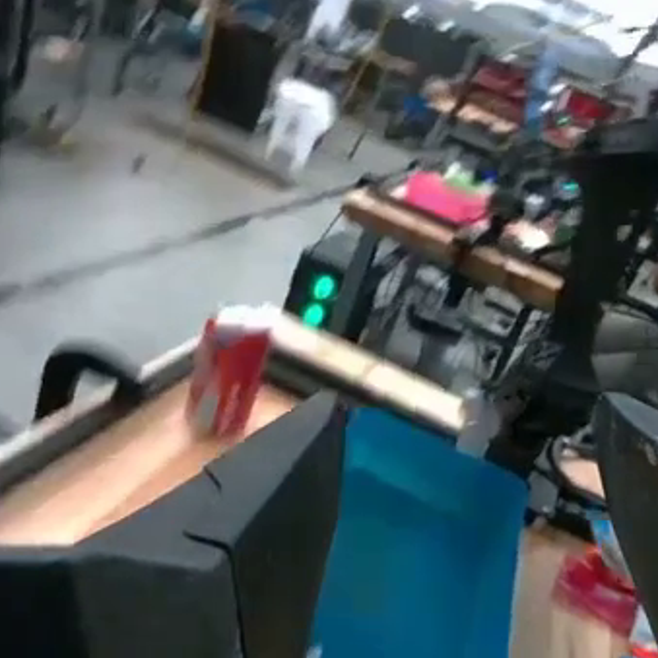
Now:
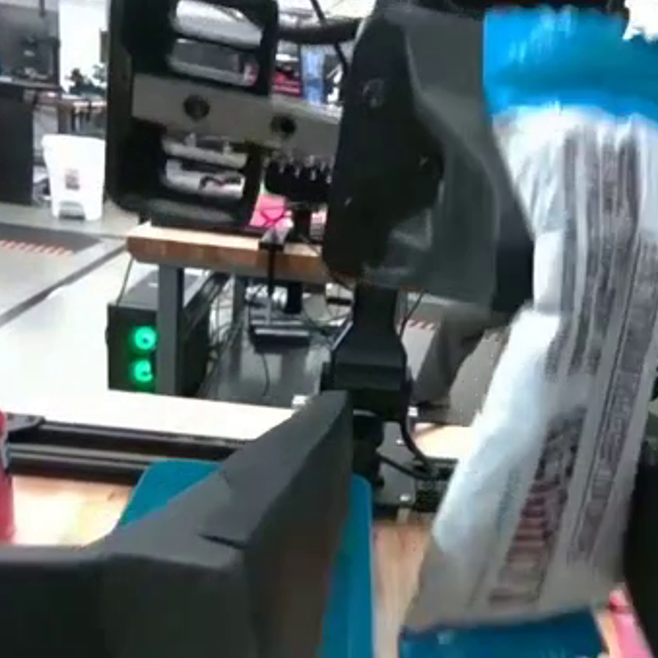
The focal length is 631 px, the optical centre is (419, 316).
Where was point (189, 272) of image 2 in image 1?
[382, 245]
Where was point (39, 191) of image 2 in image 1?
[263, 125]
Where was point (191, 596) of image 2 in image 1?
on the gripper
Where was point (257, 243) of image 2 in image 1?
[451, 237]
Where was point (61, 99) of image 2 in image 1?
[304, 51]
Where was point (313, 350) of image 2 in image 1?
[462, 344]
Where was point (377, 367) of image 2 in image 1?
[561, 392]
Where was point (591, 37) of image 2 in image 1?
moved
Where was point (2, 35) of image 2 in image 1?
out of view
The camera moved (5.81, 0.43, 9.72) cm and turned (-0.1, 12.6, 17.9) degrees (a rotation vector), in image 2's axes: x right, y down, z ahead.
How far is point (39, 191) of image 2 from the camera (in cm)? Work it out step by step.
In image 1: (263, 125)
Lens distortion: small
Without the rotation = (263, 125) rotated by (0.1, -12.6, -17.9) degrees = (48, 191)
Shift in x = 48 − 39 = 9 px, too small to triangulate
Estimated depth ≈ 486.4 cm
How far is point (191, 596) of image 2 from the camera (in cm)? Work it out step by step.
In image 1: it moves with the camera, so can't triangulate
Estimated depth ≈ 4.6 cm
